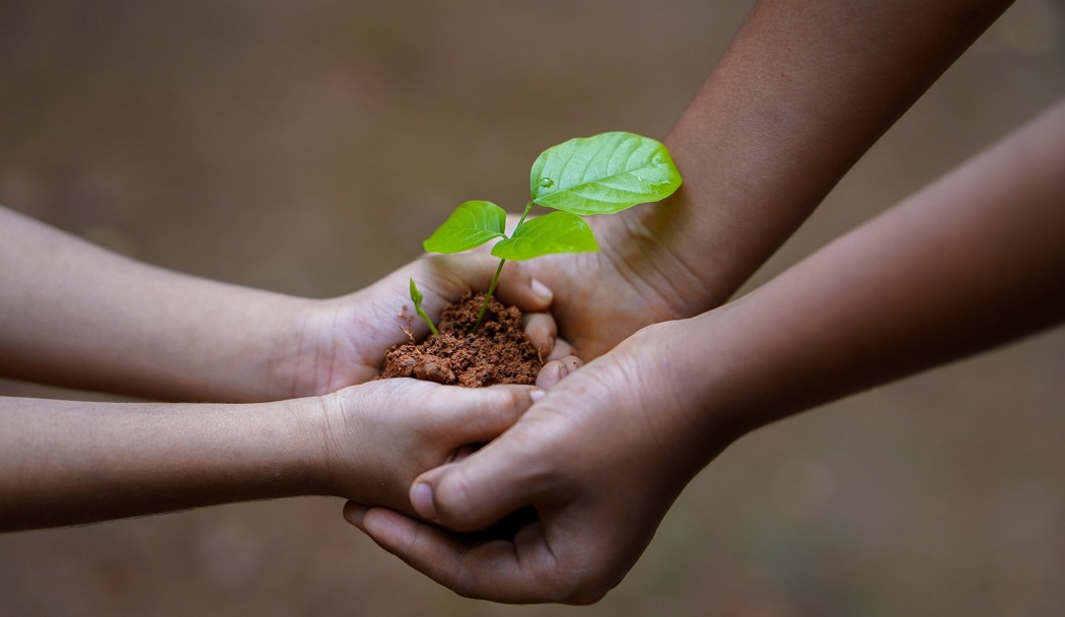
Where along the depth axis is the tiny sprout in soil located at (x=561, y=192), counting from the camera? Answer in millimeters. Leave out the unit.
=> 437
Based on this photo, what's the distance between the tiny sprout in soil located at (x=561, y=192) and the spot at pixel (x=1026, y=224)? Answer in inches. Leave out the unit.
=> 7.6
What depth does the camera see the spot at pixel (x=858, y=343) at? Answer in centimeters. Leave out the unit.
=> 33.3
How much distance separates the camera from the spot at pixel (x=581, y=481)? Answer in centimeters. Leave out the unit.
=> 37.5
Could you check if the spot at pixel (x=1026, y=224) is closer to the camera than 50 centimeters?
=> yes
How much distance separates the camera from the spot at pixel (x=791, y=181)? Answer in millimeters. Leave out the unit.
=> 456
